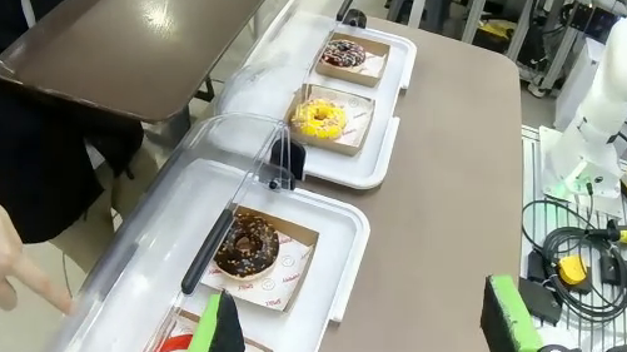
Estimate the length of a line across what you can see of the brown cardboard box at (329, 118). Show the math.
True span ≈ 14.7 cm
Opposite edges: (289, 108), (369, 129)
Span in the image = sqrt((369 - 289)^2 + (129 - 108)^2) = 83 px
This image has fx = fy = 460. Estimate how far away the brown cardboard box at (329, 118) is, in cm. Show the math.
Depth = focal length * true span / span in the image = 460 * 14.7 / 83 = 81.5 cm
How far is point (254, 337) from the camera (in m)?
0.53
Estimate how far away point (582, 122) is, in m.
0.89
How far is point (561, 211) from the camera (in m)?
0.92
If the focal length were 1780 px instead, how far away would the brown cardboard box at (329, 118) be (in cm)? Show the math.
Depth = focal length * true span / span in the image = 1780 * 14.7 / 83 = 315.3 cm
